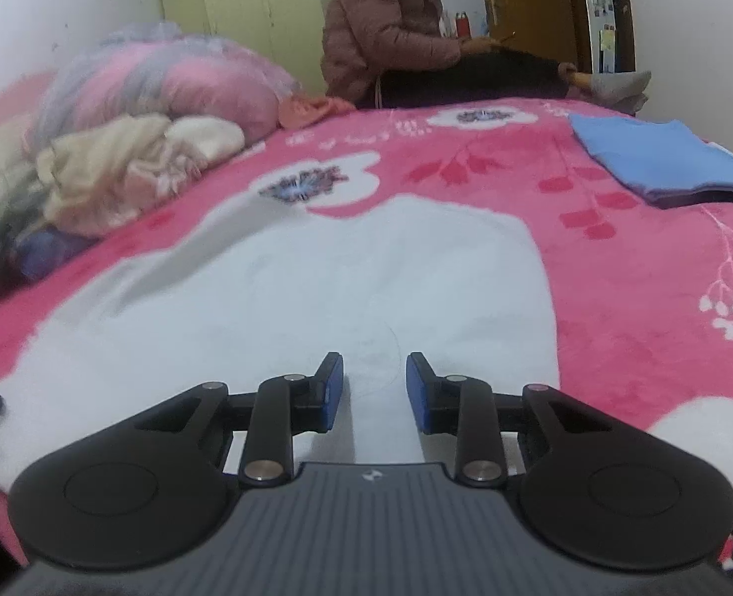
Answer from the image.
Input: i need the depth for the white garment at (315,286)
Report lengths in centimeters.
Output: Approximately 21.3 cm.
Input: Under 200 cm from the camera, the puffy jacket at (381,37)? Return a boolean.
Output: True
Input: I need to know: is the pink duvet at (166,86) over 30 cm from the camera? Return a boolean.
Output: True
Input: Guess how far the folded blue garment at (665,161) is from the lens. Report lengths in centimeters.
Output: Approximately 32.4 cm.
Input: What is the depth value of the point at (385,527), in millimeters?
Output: Approximately 46 mm.
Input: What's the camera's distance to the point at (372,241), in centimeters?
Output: Approximately 22.6 cm.
